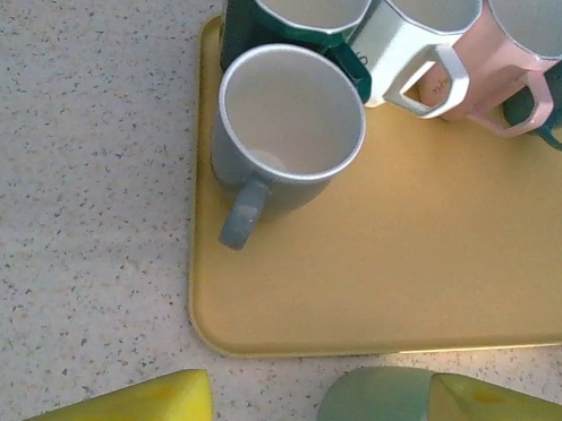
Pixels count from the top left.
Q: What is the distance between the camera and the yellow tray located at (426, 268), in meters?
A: Roughly 0.339 m.
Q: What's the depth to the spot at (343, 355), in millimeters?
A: About 301 mm.
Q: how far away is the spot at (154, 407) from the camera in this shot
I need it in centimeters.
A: The camera is 7.2 cm from the spot at (154, 407).
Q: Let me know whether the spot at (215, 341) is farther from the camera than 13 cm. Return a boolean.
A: true
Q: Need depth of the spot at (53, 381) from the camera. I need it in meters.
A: It's roughly 0.254 m from the lens.
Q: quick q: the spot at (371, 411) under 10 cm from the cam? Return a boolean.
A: false
